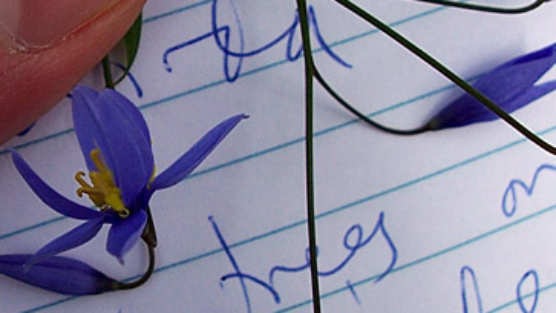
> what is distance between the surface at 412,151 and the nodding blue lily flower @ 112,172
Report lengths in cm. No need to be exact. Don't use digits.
three centimetres
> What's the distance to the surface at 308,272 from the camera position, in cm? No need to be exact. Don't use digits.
twelve centimetres
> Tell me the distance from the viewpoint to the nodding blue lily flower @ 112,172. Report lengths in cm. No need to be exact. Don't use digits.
eleven centimetres
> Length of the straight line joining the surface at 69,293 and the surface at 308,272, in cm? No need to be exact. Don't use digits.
two centimetres
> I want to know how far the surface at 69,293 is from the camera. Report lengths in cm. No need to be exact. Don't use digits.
twelve centimetres
